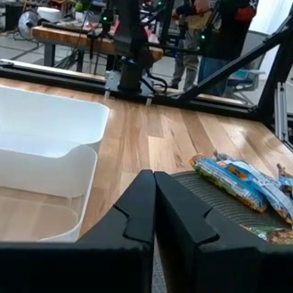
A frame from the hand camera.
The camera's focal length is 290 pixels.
Q: Along the line the hand is pointing, how far ahead of the fingertips does the white bin at (22, 143) lie, in centimetres? Tell me briefly.
A: Looks like 31.1 cm.
Q: Determine whether the white bin at (22, 143) is positioned to the right of the gripper in the frame.
A: Nope.
